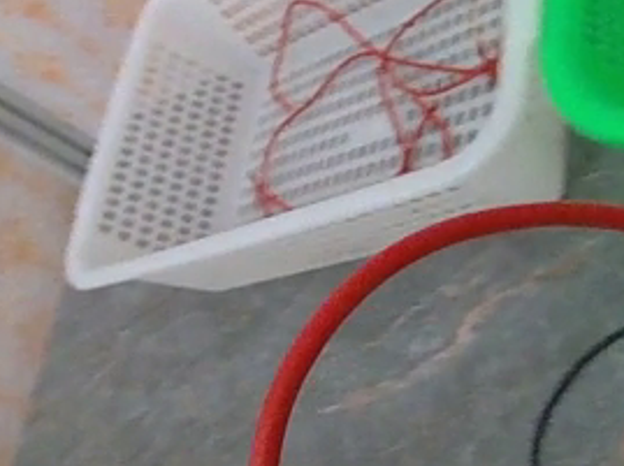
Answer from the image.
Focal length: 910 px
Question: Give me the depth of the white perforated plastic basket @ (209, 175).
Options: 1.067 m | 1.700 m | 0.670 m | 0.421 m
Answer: 0.670 m

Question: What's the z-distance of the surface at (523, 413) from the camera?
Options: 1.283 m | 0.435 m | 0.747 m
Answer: 0.435 m

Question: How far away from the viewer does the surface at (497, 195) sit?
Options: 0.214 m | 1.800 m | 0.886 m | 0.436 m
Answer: 0.436 m

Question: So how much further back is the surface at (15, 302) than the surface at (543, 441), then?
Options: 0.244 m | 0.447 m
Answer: 0.447 m

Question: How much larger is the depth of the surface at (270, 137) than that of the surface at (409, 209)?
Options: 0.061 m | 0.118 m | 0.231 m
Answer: 0.231 m

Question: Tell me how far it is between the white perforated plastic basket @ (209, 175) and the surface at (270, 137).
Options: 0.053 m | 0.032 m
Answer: 0.053 m

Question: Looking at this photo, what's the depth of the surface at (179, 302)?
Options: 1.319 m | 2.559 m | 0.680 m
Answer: 0.680 m

